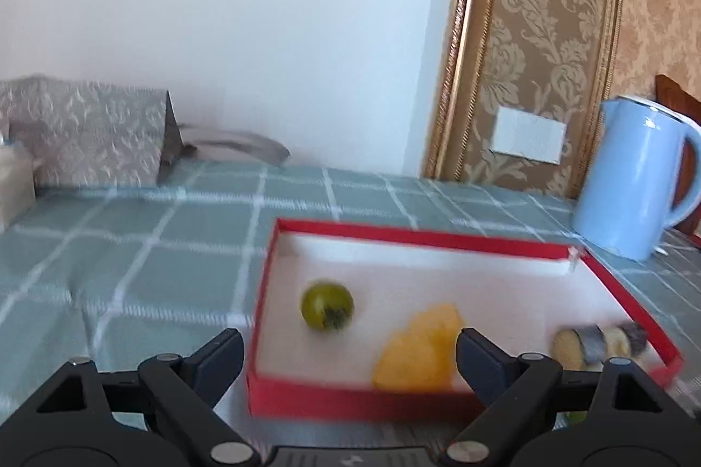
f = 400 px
If a person has spotted the blue kettle, is looking rightward in the picture the right advice for finding the green tomato at (326, 303)? Answer: no
If a vertical line is drawn on the image halfway between the green tomato at (326, 303) and the blue kettle, is the green tomato at (326, 303) to its right or left? Answer: left
Does the green tomato at (326, 303) fail to be farther from the camera than the blue kettle? Answer: yes
Is the grey gift bag at (87, 133) closer to the image's right edge than to its left edge? Answer: no
